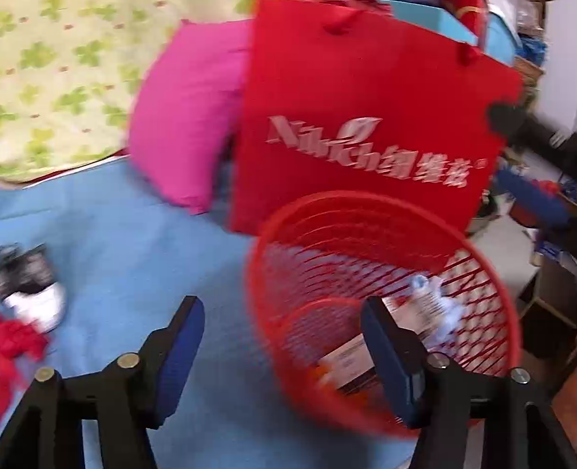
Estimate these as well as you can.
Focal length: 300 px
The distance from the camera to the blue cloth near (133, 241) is 40 centimeters.
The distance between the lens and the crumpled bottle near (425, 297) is 24 centimeters.
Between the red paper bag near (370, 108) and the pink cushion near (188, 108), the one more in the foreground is the red paper bag.
